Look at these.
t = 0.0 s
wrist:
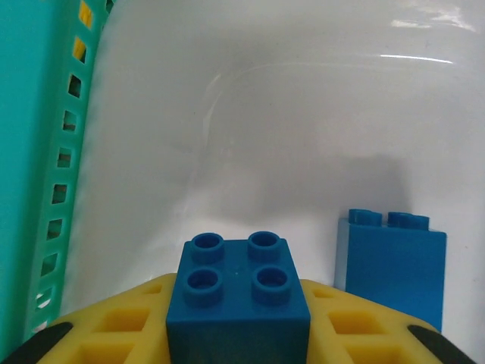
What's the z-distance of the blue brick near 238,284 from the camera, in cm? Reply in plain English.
It's roughly 7.2 cm from the lens.
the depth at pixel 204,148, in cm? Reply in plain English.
Close to 14.5 cm.
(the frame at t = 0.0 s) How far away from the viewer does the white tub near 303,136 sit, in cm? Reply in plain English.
Looks like 14.0 cm.
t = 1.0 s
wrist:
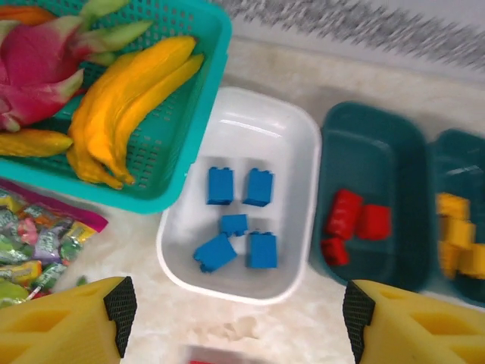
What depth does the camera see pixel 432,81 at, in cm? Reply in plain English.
Around 54.5 cm.
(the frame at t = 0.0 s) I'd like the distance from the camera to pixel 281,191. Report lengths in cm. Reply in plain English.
Depth: 14.2 cm.
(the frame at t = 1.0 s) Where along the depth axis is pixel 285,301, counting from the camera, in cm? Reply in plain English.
The camera is 37.8 cm from pixel 285,301.
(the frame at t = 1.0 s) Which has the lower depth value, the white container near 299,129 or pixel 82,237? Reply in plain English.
Pixel 82,237 is in front.
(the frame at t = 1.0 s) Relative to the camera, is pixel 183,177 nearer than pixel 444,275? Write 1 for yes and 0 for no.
1
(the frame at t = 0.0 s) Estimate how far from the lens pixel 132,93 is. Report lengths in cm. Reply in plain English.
Looks like 14.1 cm.
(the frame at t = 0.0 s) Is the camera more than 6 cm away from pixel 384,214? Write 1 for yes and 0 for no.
1
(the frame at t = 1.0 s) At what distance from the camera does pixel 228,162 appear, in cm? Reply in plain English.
I'd say 41.1 cm.
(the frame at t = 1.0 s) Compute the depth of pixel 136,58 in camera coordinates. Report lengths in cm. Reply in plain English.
Close to 34.5 cm.
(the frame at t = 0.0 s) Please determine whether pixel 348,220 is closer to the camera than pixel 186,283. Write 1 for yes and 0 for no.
0
